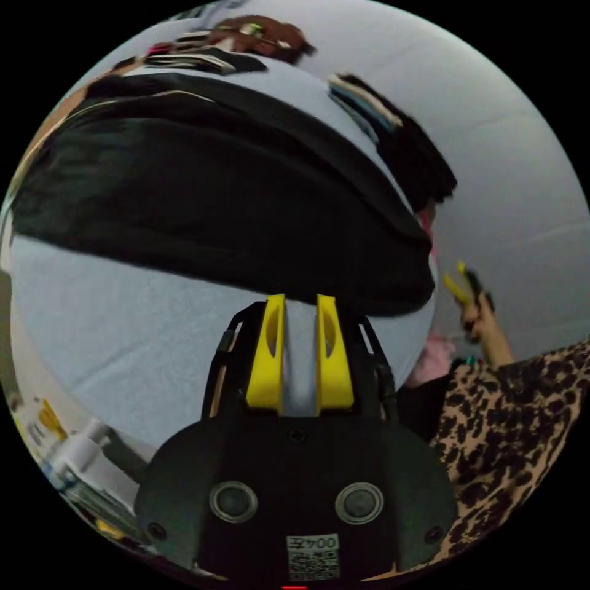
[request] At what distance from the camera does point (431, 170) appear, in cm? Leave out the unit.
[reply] 45.7
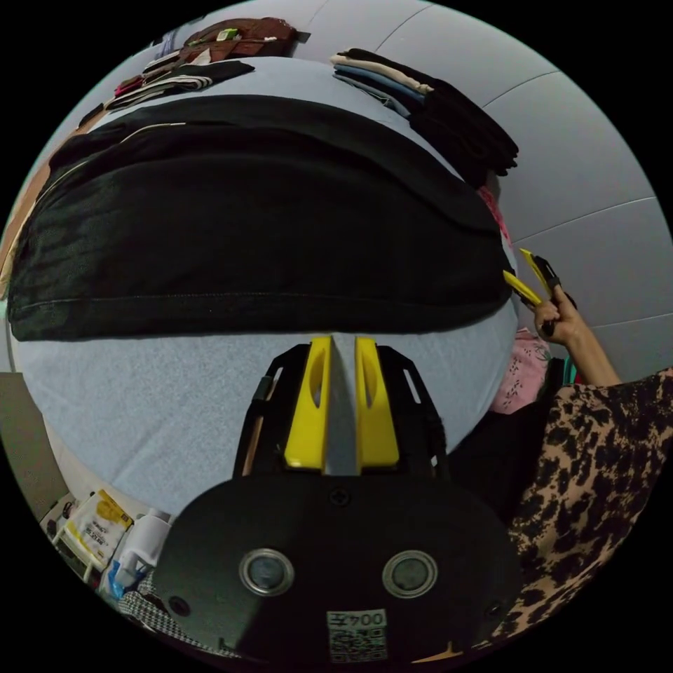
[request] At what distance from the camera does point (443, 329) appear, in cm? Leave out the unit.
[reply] 21.5
